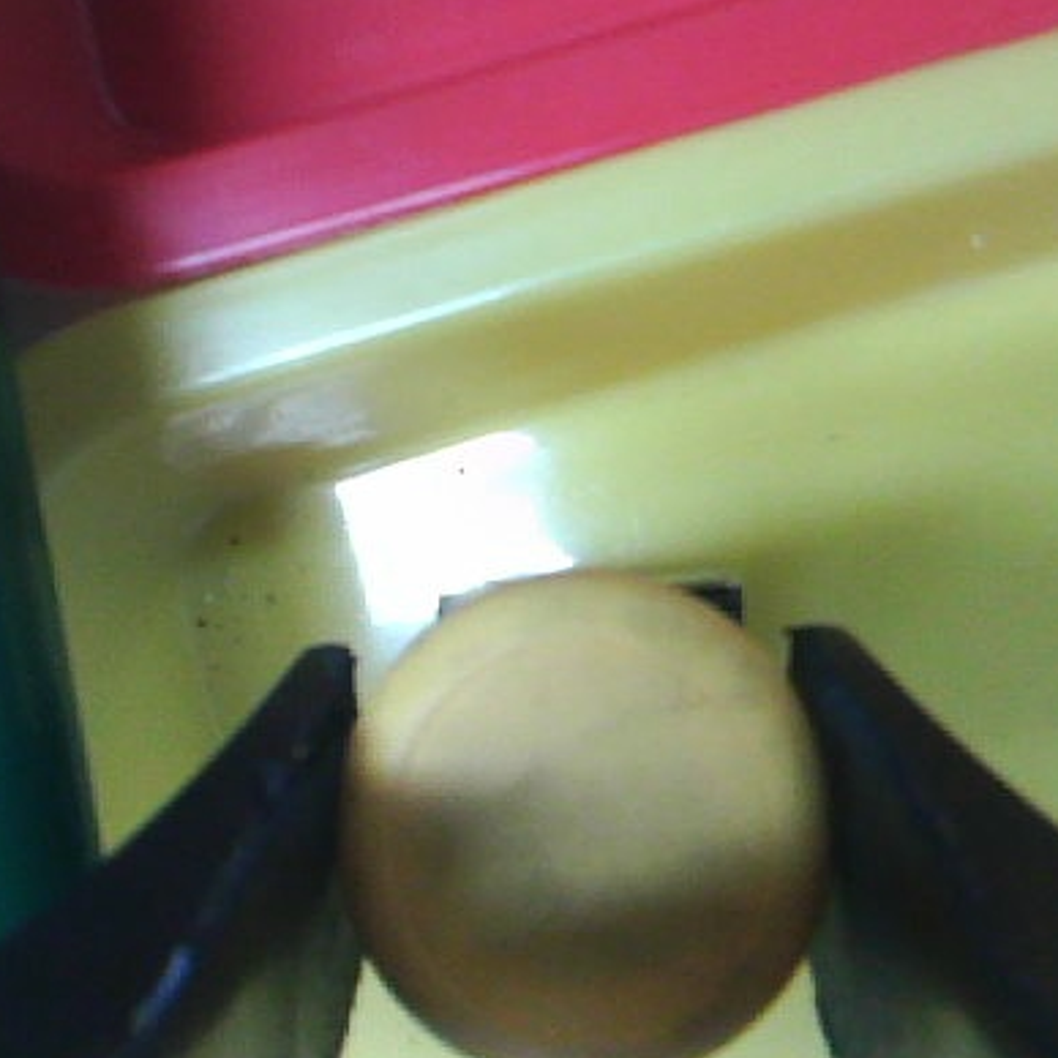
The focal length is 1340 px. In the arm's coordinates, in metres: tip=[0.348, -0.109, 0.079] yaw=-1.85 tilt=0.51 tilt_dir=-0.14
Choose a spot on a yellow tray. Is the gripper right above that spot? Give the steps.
Yellow tray: at (1023, 355)
Going straight down, the gripper lands at: (598, 746)
Gap right in the picture: about 0.054 m
Gap up in the picture: about 0.044 m
Picture right, in the arm's axes = (cos(yaw), sin(yaw)) = (cos(-1.85), sin(-1.85)) = (-0.276, -0.961)
Picture up, in the arm's axes = (-sin(yaw), cos(yaw)) = (0.961, -0.276)
Move = gap right * picture right + gap up * picture up = 0.054 * (-0.276, -0.961) + 0.044 * (0.961, -0.276) = (0.027, -0.064) m
New position = tip + move = (0.348, -0.109) + (0.027, -0.064) = (0.375, -0.173) m
Distance to move = sqrt(0.027^2 + (-0.064)^2) = 0.069 m
Lined up (within 0.02 m)? 0.069 >= 0.02, so no
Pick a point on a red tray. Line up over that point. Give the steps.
Red tray: at (279, 1)
Going straight down, the gripper lands at: (598, 746)
Gap right in the picture: about -0.048 m
Gap up in the picture: about 0.098 m
Picture right, in the arm's axes = (cos(yaw), sin(yaw)) = (cos(-1.85), sin(-1.85)) = (-0.276, -0.961)
Picture up, in the arm's axes = (-sin(yaw), cos(yaw)) = (0.961, -0.276)
Move = gap right * picture right + gap up * picture up = -0.048 * (-0.276, -0.961) + 0.098 * (0.961, -0.276) = (0.107, 0.019) m
New position = tip + move = (0.348, -0.109) + (0.107, 0.019) = (0.455, -0.090) m
Distance to move = sqrt(0.107^2 + 0.019^2) = 0.109 m
Already lined up (within 0.02 m)? 0.109 >= 0.02, so no
